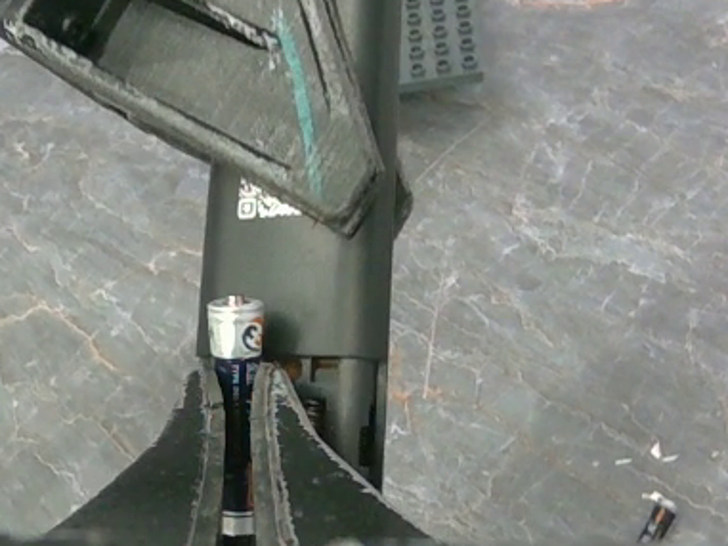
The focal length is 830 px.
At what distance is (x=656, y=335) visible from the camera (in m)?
0.47

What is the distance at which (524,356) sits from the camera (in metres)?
0.47

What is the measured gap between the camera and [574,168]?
0.54 meters

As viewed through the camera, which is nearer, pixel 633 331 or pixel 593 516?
pixel 593 516

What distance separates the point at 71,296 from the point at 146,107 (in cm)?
38.7

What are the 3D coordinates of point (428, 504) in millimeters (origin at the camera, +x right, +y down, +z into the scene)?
(31, 117, 420)

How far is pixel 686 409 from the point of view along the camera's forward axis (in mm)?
442

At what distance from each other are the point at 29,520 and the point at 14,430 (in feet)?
0.19

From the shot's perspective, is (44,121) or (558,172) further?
(44,121)

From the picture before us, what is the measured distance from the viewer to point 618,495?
418mm

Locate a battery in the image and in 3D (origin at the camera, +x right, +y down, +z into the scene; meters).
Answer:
(235, 331), at (-0.022, 0.010, 0.139)

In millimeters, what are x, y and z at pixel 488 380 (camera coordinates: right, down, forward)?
(65, 59, 459)

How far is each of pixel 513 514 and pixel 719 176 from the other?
253 mm

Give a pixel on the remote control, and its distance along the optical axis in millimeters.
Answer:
(300, 260), 155 millimeters

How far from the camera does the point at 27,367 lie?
0.48 metres

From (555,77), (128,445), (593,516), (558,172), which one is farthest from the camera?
(555,77)

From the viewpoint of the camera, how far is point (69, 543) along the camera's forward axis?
3.3 cm

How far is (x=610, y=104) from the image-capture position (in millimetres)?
575

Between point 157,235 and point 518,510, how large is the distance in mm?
284
